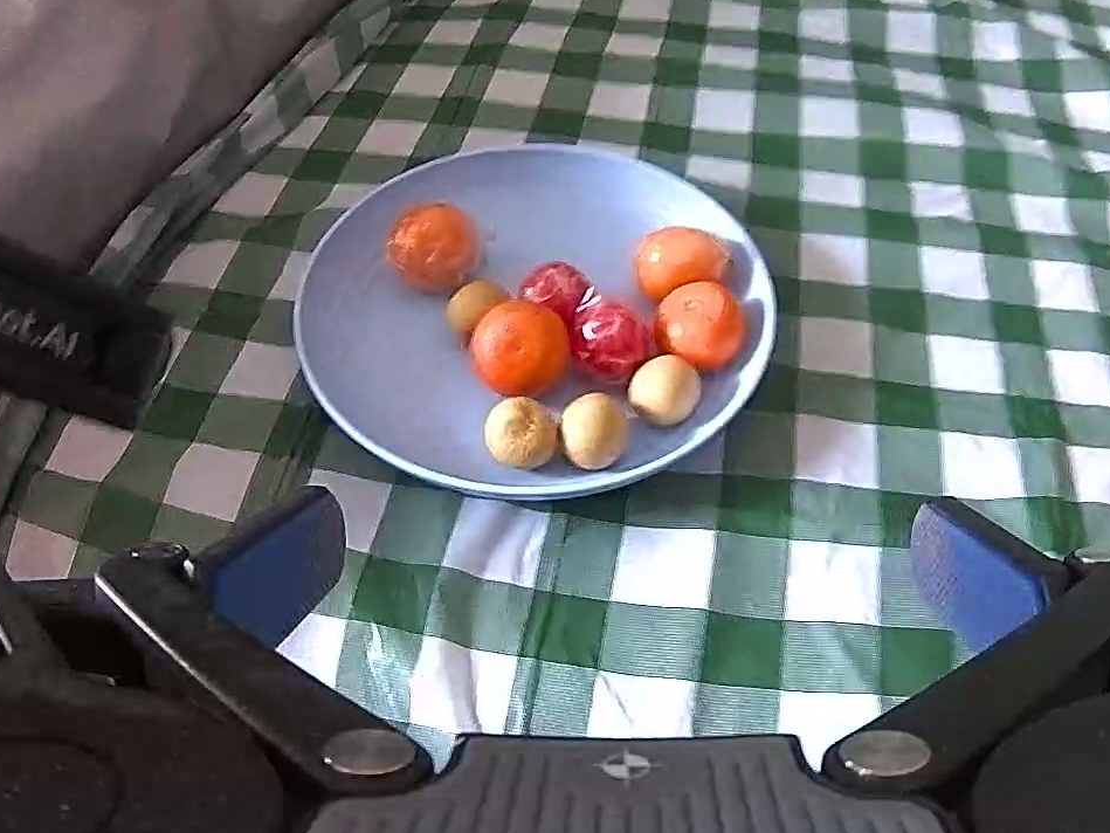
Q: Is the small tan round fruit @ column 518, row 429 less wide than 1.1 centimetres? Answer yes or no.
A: No.
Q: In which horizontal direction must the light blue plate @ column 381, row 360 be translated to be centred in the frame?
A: Right.
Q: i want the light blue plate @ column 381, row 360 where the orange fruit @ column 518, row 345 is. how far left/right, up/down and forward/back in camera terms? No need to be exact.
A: Right 6 centimetres, up 1 centimetre, back 2 centimetres.
